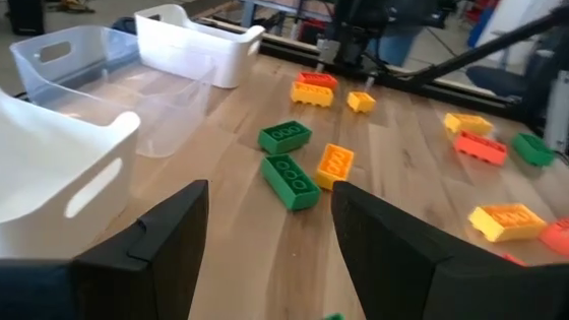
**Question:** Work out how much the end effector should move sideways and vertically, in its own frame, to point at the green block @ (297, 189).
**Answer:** 3.9 cm to the right / 9.9 cm down

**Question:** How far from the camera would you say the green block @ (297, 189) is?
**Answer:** 32.1 cm

